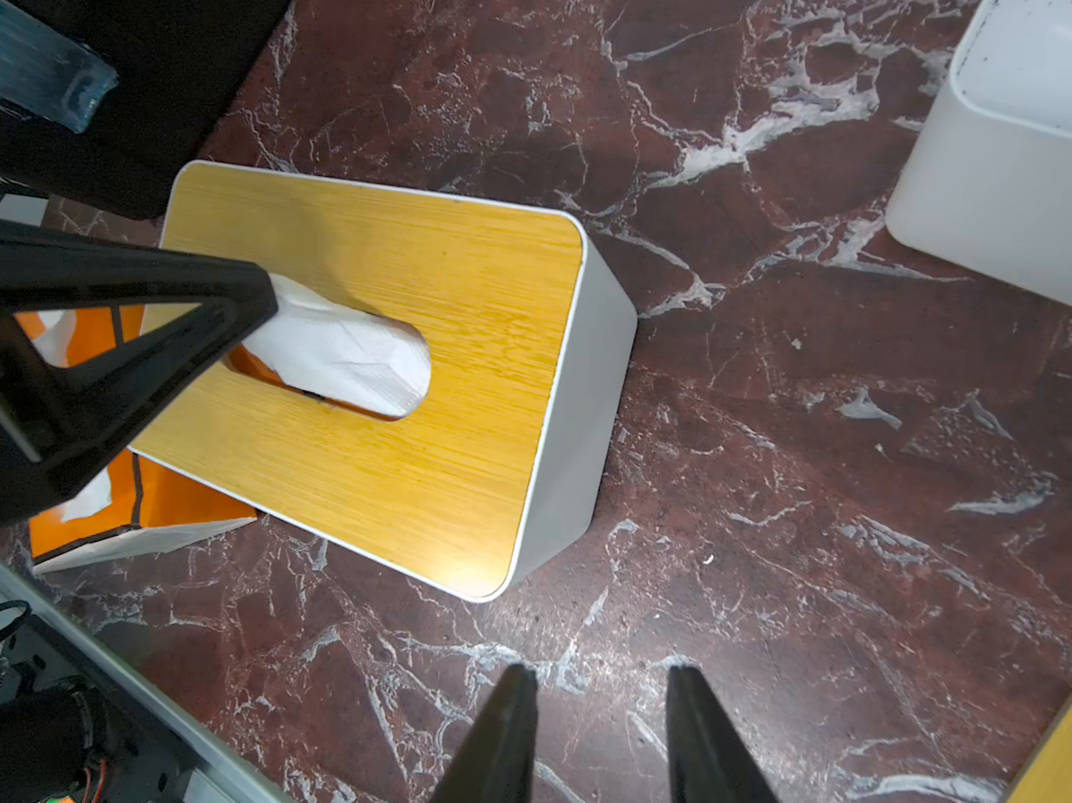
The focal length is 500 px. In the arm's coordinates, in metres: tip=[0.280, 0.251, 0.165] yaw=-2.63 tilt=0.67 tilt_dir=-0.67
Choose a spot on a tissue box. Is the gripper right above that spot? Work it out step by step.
Tissue box: pixel (456, 491)
Spot straight below the gripper: (687, 570)
Error right in the image: about -0.070 m
Error up in the image: about 0.035 m
Image right, in the arm's axes = (cos(yaw), sin(yaw)) = (cos(-2.63), sin(-2.63)) = (-0.872, -0.490)
Image up, in the arm's axes = (-sin(yaw), cos(yaw)) = (0.490, -0.872)
Move = error right * image right + error up * image up = -0.070 * (-0.872, -0.490) + 0.035 * (0.490, -0.872) = (0.078, 0.004) m
Target = tip + move = (0.280, 0.251) + (0.078, 0.004) = (0.358, 0.255) m
Distance to move = sqrt(0.078^2 + 0.004^2) = 0.078 m
Lined up (within 0.02 m)? 0.078 >= 0.02, so no
